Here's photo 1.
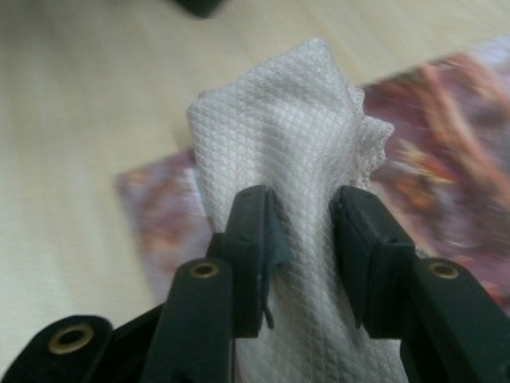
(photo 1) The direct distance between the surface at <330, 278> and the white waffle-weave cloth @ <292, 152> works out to 1.3 inches.
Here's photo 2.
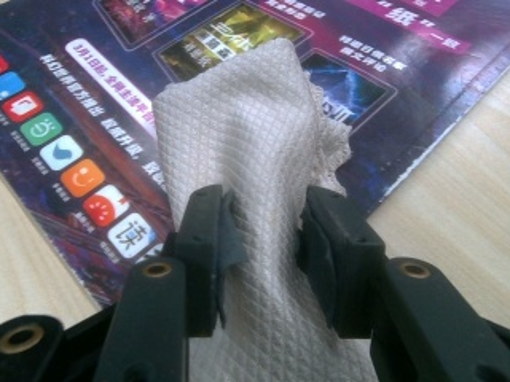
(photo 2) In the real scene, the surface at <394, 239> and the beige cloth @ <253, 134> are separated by 2.7 inches, point to point.
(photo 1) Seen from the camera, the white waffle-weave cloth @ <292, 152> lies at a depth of 3.6 inches.
